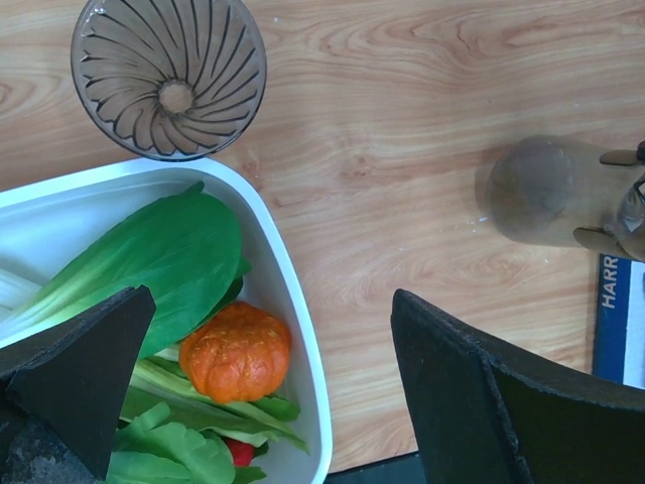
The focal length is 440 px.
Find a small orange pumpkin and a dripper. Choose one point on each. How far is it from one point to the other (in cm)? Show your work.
Small orange pumpkin: at (235, 353), depth ≈ 28.8 cm
Dripper: at (169, 79), depth ≈ 31.0 cm
Difference across the image ≈ 19.6 cm
Depth difference = 31.0 - 28.8 = 2.2 cm
Distance = √(difference across the image² + depth difference²) = √(19.6² + 2.2²) = 19.7 cm
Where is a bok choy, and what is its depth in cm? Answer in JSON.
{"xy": [137, 252], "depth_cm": 26.9}
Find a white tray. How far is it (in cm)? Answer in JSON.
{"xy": [17, 227], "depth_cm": 31.8}
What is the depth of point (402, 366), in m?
0.136
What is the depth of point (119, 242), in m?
0.276
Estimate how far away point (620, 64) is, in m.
0.379
